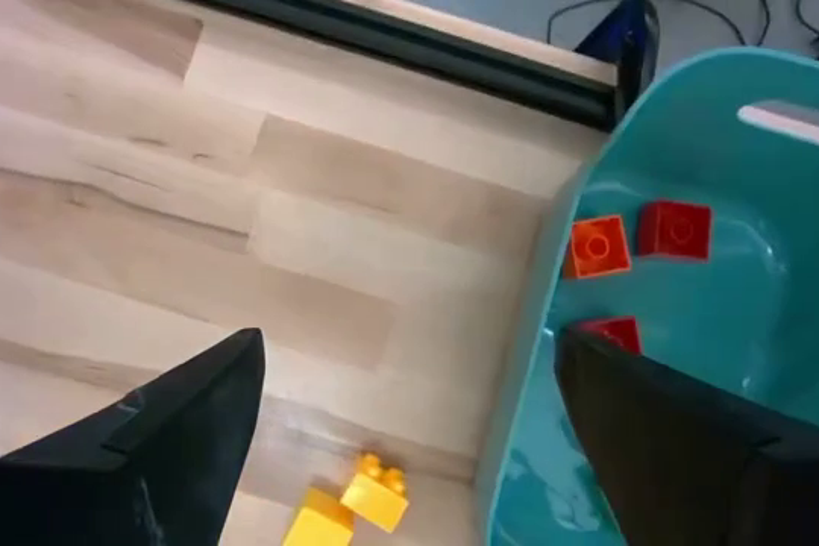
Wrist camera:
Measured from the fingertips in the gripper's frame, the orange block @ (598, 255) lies 0.116 m to the right, 0.035 m down and 0.170 m forward.
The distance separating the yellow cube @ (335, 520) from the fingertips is 0.193 m.
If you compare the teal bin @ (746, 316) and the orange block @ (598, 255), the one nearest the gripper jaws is the orange block.
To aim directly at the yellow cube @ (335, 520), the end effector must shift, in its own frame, down.
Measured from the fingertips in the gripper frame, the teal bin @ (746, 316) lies 0.216 m to the right, 0.076 m down and 0.174 m forward.
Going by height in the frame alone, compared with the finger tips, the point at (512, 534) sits lower.
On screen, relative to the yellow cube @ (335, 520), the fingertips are higher.
